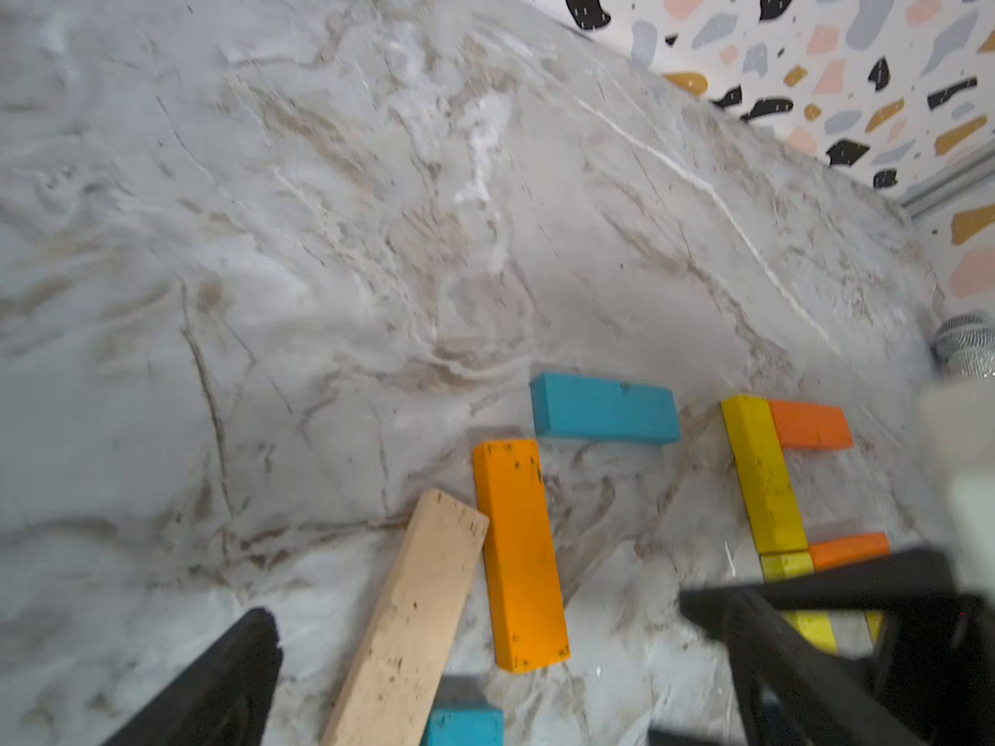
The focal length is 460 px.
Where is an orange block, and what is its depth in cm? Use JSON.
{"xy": [530, 639], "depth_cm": 18.5}
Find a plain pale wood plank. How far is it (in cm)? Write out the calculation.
Location: (390, 687)
Endpoints: (370, 620), (449, 650)
Span in the image = √((449 - 370)² + (650 - 620)²) = 85 px
Actual span ≈ 3.1 cm
Depth = focal length × actual span / span in the image = 460 × 3.1 / 85 = 16.8 cm
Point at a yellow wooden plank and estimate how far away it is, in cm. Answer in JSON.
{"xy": [758, 451], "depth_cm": 28.7}
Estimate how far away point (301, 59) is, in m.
0.253
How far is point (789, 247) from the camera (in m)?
0.426
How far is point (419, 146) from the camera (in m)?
0.269
